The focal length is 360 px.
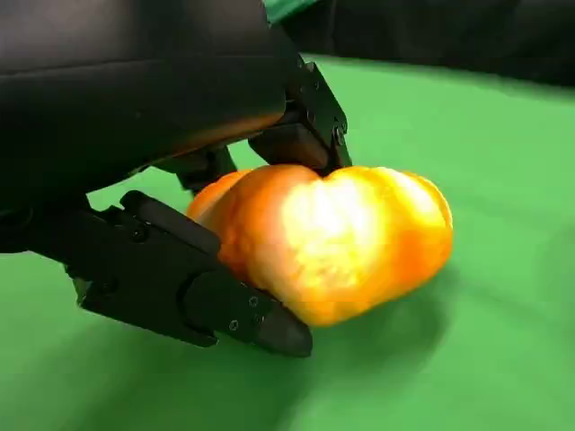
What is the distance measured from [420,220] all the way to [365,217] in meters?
0.019

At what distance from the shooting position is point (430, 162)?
0.861 ft

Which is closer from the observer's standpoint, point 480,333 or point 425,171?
point 480,333

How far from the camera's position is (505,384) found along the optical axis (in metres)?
0.118

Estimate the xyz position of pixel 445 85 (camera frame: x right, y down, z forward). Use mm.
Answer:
(191, -165, 440)

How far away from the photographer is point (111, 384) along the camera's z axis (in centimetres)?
12.4

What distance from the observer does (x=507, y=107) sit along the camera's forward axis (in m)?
0.363

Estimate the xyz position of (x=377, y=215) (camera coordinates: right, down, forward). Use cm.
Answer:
(2.7, 0.0, 11.2)

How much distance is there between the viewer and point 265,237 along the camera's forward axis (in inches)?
4.19

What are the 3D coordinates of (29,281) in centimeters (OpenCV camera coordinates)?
(-12.9, 3.2, 17.1)

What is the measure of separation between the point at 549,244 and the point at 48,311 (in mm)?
240

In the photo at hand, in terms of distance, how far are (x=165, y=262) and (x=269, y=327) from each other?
3.8 cm

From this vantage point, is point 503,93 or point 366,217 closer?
point 366,217

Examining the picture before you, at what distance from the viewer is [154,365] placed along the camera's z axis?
13.0 cm

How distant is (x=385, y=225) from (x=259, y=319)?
0.048 metres

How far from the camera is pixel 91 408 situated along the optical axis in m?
0.117

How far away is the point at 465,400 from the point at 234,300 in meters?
0.083

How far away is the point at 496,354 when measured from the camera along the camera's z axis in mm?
127

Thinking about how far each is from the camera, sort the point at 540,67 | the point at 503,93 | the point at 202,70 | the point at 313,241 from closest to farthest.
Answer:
the point at 202,70
the point at 313,241
the point at 503,93
the point at 540,67

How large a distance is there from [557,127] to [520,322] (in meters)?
0.257

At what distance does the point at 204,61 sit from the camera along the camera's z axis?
0.229ft

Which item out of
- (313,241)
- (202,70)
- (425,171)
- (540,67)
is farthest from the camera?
(540,67)

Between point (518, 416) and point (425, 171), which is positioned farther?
point (425, 171)
